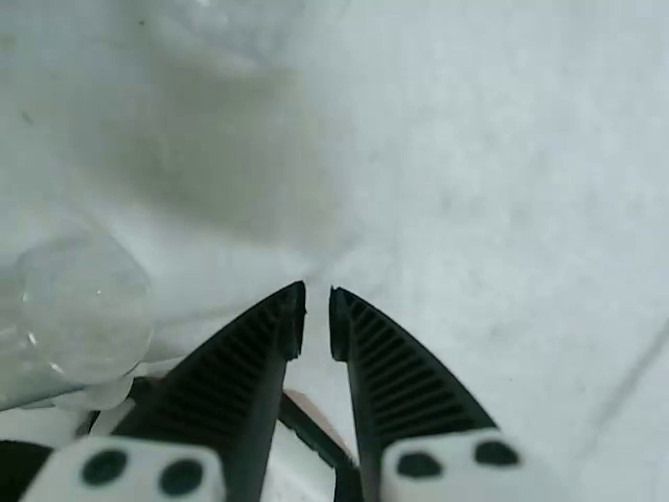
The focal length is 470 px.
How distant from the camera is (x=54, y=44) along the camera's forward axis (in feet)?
0.389

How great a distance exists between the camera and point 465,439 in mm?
81

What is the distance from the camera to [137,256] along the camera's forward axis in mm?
150

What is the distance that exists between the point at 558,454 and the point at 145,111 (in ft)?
0.586

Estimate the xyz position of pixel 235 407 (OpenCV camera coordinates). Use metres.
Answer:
(-0.021, 0.030, 0.090)

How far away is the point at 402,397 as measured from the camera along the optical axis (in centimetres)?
9.3

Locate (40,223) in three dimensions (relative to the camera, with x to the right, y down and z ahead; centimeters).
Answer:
(-9.4, -0.9, 14.5)

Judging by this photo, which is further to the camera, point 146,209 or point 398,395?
point 146,209

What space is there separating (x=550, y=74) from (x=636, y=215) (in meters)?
0.047

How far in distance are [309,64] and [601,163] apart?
78mm

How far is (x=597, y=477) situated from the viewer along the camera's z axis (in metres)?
0.177

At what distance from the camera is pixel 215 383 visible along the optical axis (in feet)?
0.310

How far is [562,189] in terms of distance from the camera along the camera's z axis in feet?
0.412

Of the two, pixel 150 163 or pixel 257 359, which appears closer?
pixel 257 359

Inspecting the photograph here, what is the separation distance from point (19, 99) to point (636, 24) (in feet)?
0.500

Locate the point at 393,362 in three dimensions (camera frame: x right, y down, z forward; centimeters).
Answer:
(1.0, 2.4, 10.2)

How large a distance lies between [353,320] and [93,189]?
0.281 ft

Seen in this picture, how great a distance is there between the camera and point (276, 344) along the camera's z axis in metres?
0.110

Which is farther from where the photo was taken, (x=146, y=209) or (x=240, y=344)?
(x=146, y=209)

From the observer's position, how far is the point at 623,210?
0.127 metres

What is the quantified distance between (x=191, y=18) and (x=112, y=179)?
5.3 cm
